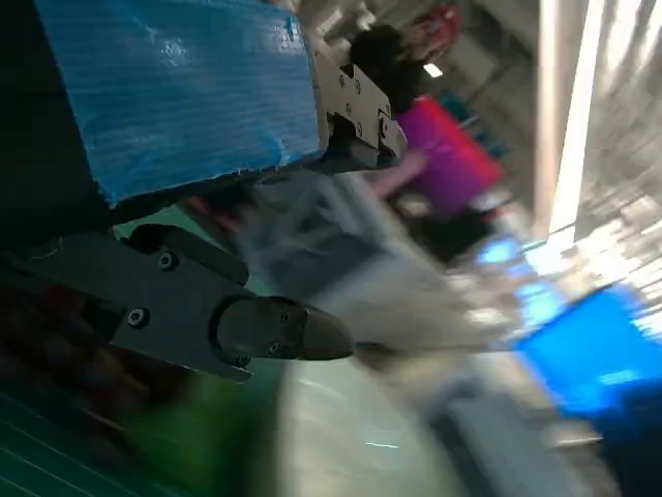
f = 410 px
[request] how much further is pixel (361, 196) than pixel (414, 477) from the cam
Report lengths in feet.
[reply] Approx. 4.3 feet
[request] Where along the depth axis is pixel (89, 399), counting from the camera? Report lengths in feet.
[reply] Approx. 0.7 feet
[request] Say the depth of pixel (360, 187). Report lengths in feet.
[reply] Approx. 5.8 feet
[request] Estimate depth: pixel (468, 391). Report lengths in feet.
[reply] Approx. 4.3 feet
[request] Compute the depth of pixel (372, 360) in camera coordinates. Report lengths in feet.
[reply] Approx. 9.3 feet
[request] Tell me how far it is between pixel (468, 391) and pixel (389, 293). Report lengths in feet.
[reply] Approx. 2.7 feet
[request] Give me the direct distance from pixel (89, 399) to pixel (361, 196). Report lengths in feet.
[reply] Approx. 5.2 feet
